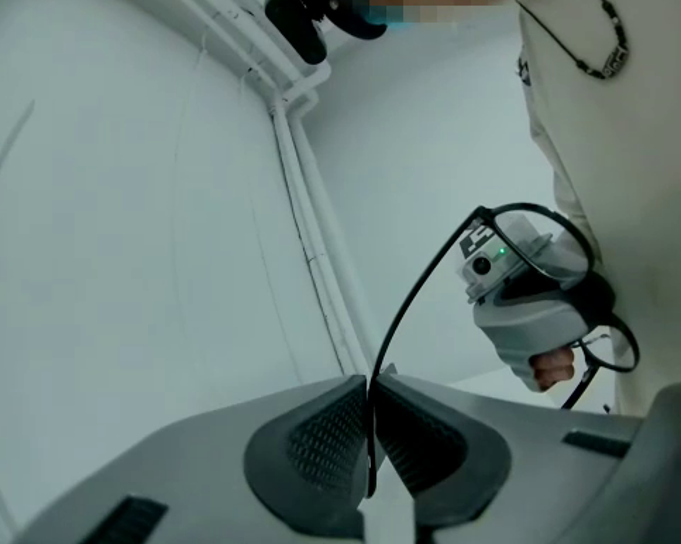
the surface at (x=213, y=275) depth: 21.7 inches.
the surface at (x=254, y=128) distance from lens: 40.2 inches.
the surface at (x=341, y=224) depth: 45.6 inches.
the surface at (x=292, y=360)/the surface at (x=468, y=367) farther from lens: The surface at (x=468, y=367).
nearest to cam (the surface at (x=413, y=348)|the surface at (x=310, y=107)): The surface at (x=413, y=348).
